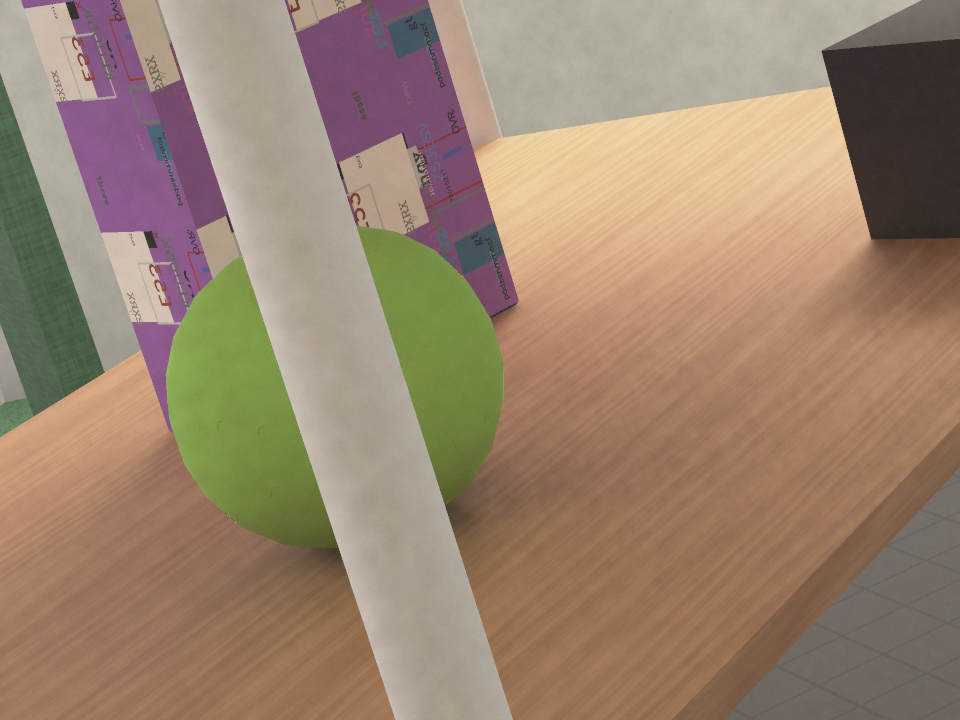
- farther from camera: the surface at 277,198 than the surface at 435,41?
- No
- Which is nearer to the camera, would you say: the surface at 611,301 or the surface at 379,687?
- The surface at 379,687
- Which of these is closer to the viewer: the surface at 181,205 or the surface at 90,222?
- The surface at 181,205
- Estimate depth: the surface at 560,614. In cm, please.
- 47.7 centimeters
- Determine the distance from the surface at 560,614 to the surface at 435,41. In cm, please.
- 22.4 centimeters
